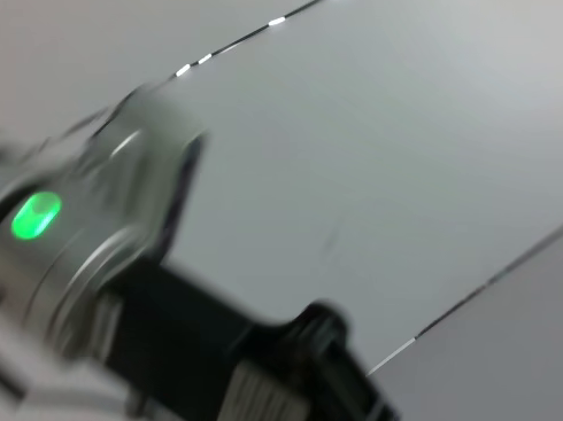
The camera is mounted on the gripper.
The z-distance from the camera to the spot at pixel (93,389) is 73 centimeters.
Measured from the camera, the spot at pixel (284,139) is 74 centimeters away.
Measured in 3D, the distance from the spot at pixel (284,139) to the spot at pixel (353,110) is 8 centimeters.
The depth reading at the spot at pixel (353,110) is 75 centimeters.
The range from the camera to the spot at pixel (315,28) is 72 centimeters.
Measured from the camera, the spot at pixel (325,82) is 74 centimeters away.
